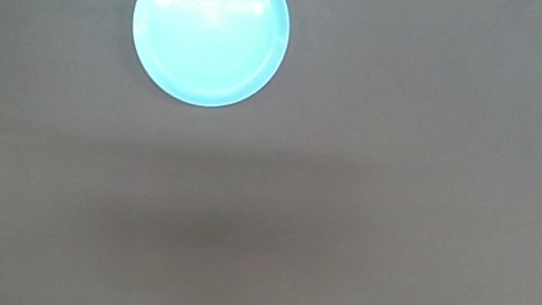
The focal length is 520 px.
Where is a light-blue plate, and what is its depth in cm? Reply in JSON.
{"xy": [212, 10], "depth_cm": 62.3}
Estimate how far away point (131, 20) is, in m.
0.630
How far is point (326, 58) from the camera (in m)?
0.646
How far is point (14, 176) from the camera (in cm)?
66.4
